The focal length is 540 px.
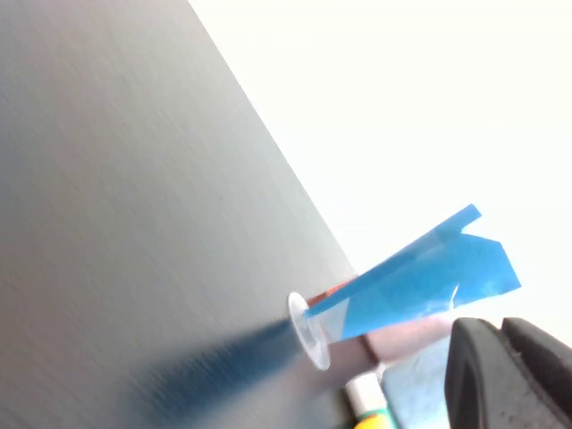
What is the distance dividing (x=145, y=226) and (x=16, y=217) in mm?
68

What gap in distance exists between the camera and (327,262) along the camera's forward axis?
1.859 feet

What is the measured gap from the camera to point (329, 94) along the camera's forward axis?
2.035 feet

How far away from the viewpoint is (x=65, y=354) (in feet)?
0.436

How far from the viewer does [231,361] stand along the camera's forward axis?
0.219 m

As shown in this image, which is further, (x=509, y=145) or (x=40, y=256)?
(x=509, y=145)

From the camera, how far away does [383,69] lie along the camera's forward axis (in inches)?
23.77

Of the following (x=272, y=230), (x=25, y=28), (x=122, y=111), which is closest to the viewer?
(x=25, y=28)

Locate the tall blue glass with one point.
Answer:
(411, 277)

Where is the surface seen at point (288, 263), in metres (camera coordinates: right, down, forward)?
(0.000, 0.032, 0.396)

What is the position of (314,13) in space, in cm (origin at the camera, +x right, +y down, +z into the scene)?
(2.8, -22.2, 58.7)

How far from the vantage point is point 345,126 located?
633 mm

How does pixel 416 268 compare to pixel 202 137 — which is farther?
pixel 202 137

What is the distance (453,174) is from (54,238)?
0.560m

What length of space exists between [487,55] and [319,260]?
0.289 m

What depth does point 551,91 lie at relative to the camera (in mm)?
596

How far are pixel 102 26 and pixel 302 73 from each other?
1.177ft

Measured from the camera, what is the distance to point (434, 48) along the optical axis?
590 millimetres
